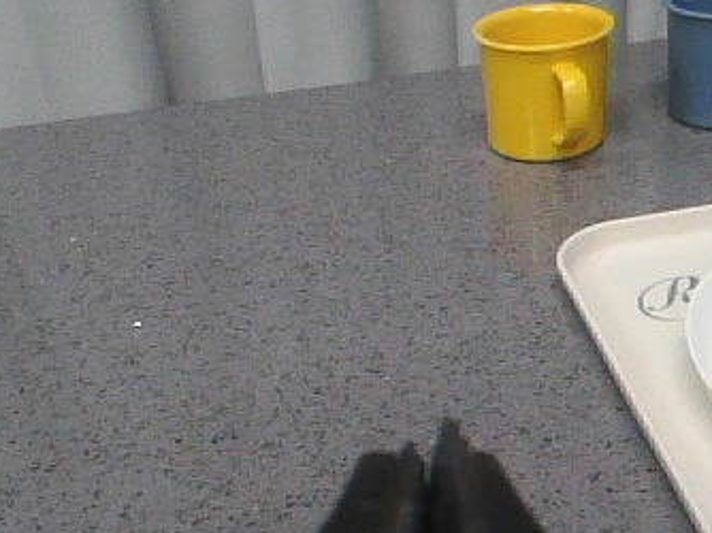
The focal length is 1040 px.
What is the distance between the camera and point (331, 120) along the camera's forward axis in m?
0.683

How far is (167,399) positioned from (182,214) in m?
0.178

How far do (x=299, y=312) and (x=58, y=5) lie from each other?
0.338 metres

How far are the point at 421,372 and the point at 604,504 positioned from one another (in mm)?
103

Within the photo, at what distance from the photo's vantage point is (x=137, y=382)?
1.445 feet

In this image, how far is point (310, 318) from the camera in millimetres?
468

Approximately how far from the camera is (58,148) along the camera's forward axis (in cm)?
69.4

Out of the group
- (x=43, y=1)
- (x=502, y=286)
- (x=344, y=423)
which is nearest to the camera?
(x=344, y=423)

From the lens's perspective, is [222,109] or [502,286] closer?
[502,286]

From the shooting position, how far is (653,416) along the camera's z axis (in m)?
0.377

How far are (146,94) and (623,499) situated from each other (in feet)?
1.625

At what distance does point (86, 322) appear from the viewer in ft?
1.608

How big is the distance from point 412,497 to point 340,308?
372mm

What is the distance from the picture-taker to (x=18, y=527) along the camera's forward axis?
1.219ft

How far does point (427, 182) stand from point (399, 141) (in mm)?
66

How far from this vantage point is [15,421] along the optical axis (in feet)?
1.401

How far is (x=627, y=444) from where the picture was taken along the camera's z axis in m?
0.367

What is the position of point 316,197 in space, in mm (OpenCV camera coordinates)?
(-22, -38, 583)

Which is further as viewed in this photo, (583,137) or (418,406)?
(583,137)

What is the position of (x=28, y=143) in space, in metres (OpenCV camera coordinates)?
(-0.212, -0.080, 0.704)

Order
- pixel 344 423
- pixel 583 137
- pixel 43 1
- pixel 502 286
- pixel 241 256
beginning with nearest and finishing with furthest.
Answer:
pixel 344 423
pixel 502 286
pixel 241 256
pixel 583 137
pixel 43 1

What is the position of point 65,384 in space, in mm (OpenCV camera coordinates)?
(-121, 49, 446)

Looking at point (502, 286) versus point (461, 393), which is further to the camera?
point (502, 286)
